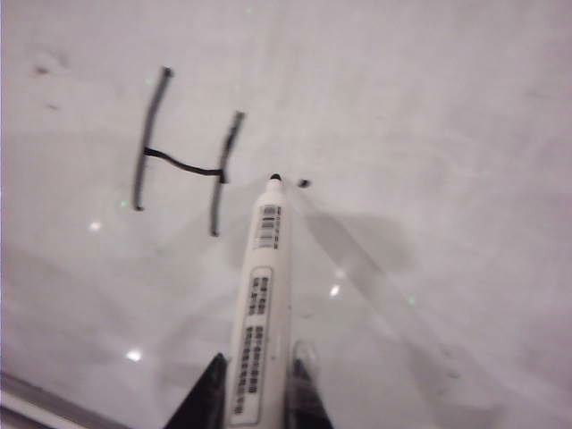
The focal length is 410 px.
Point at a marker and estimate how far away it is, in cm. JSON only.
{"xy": [256, 371], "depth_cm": 9.0}
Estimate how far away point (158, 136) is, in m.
0.189
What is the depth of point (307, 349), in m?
0.219
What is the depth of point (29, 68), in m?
0.191
